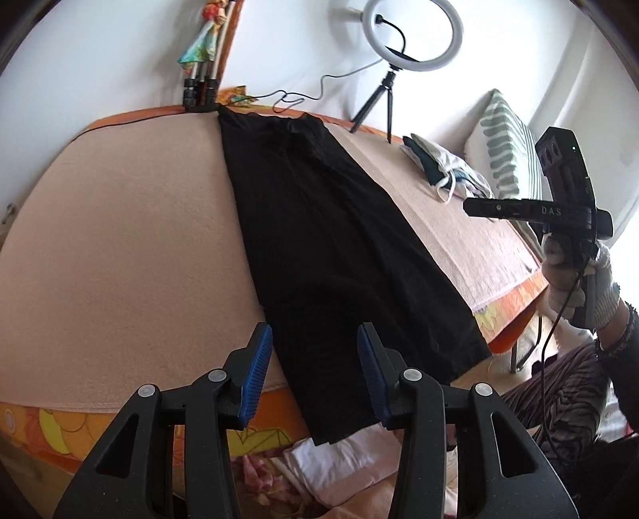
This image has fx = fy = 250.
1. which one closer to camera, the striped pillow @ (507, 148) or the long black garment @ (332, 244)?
The long black garment is closer to the camera.
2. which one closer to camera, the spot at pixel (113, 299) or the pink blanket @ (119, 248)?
The spot at pixel (113, 299) is closer to the camera.
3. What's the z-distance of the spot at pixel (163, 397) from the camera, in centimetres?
About 6.3 cm from the camera.
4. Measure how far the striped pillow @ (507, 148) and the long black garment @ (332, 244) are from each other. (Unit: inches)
Just about 37.6 in.
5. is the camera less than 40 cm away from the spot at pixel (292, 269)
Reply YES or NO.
YES
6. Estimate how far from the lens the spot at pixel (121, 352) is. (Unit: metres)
I'd say 0.128 m.
